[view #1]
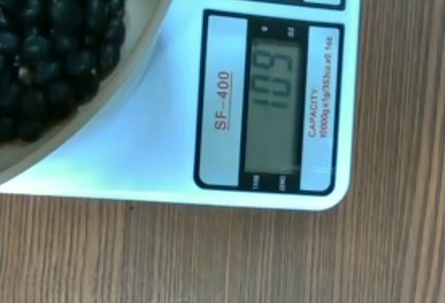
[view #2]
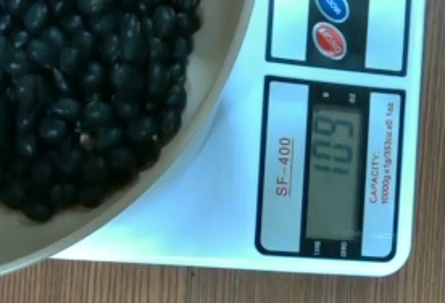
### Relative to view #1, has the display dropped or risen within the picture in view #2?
Dropped.

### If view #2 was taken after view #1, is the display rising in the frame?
No.

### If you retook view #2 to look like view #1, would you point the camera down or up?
Down.

